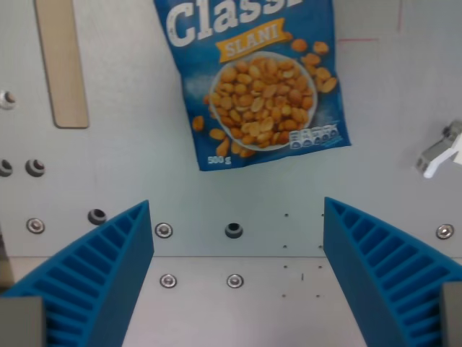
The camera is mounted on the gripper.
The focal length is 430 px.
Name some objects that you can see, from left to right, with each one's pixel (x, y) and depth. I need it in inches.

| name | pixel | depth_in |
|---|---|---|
| wooden strip | [55, 18] | 14.3 |
| blue peanut bag | [260, 81] | 13.8 |

